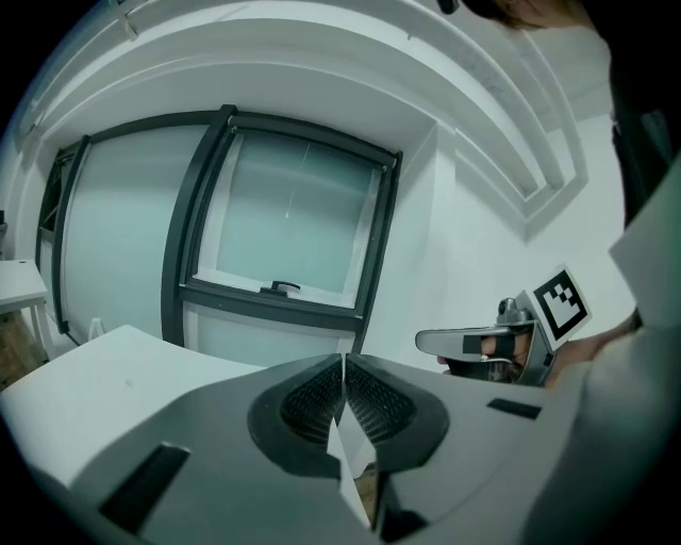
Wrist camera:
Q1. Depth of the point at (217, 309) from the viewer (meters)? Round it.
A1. 0.58 m

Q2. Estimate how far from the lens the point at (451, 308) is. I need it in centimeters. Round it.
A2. 55 cm

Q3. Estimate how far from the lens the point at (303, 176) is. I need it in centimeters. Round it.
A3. 67 cm

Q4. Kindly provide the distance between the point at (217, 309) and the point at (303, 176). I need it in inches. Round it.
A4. 28 in

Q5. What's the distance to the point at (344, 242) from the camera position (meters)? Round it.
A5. 0.74 m

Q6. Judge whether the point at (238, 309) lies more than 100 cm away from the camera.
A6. No

